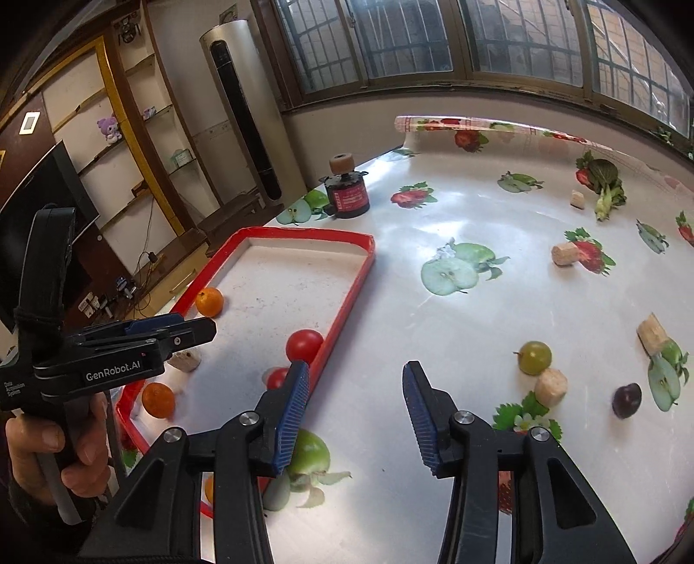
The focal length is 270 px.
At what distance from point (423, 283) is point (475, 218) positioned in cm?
14.1

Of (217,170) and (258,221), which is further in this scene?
(217,170)

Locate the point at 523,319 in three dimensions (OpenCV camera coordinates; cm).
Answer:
(15.0, 1.8, 20.1)

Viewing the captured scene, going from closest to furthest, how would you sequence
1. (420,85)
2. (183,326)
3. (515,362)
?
(183,326)
(515,362)
(420,85)

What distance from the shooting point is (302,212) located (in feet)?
1.327

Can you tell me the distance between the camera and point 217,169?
1.718 m

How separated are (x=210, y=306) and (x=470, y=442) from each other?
287 millimetres

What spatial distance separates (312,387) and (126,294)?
182.6cm

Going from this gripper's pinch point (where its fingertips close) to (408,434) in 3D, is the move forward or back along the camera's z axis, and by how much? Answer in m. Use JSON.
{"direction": "forward", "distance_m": 0.037}

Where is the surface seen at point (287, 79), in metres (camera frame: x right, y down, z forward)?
(-0.495, -1.648, 1.456)

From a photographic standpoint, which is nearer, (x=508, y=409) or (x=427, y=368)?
(x=508, y=409)

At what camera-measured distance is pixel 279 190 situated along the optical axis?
6.014 feet

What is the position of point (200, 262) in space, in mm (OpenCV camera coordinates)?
(-1025, -245, 1569)

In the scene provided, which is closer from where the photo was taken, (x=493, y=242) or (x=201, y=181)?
(x=493, y=242)

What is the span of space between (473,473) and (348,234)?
26.9cm

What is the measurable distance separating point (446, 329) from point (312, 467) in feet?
0.502

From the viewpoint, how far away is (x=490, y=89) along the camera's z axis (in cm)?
80.1

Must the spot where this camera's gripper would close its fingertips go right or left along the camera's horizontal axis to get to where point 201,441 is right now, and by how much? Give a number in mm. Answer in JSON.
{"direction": "left", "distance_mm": 49}

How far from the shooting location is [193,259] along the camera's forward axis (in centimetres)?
153.2

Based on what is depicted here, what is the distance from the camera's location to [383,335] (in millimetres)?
229

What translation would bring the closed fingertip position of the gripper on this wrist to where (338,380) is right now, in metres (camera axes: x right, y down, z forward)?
(-0.014, 0.029, 0.080)

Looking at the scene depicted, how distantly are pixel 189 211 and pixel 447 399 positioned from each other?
2199 mm

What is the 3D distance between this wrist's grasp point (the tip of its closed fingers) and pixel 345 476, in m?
0.089

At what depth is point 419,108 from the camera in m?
1.111

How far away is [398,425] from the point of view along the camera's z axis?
0.172 m

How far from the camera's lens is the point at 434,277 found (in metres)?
0.261

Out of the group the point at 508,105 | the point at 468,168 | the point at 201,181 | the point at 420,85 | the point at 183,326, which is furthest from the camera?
the point at 201,181
